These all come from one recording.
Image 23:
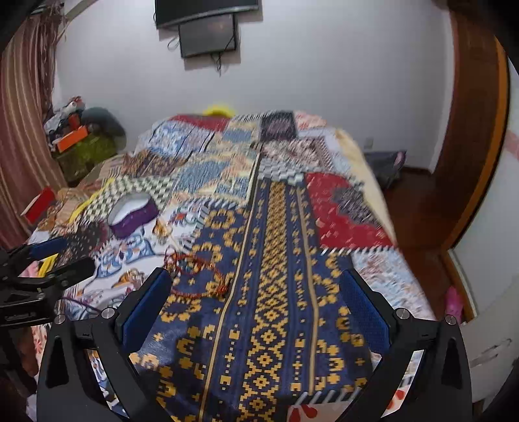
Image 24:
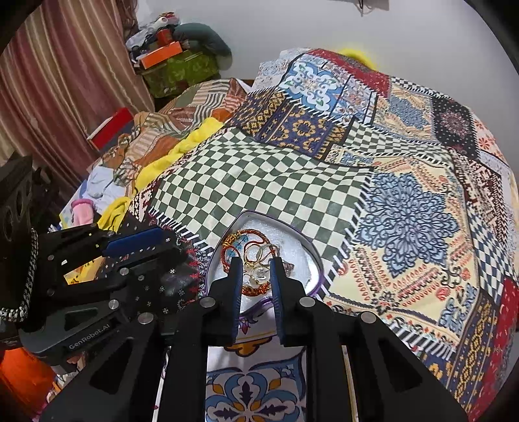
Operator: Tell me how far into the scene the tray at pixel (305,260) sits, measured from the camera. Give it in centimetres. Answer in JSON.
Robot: {"estimate_cm": 16}
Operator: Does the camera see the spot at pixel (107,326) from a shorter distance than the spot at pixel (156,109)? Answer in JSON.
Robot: {"estimate": true}
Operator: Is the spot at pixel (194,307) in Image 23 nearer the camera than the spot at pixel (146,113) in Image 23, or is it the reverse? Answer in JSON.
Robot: {"estimate": "spot at pixel (194,307) in Image 23"}
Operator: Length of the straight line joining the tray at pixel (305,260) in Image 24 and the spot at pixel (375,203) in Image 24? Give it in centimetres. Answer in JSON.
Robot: {"estimate_cm": 10}
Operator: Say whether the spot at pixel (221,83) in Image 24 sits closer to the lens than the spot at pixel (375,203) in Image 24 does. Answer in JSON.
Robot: {"estimate": false}
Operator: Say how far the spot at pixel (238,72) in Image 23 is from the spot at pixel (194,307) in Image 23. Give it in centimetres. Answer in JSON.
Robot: {"estimate_cm": 148}
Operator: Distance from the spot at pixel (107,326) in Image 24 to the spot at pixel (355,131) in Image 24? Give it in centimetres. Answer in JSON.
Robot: {"estimate_cm": 43}
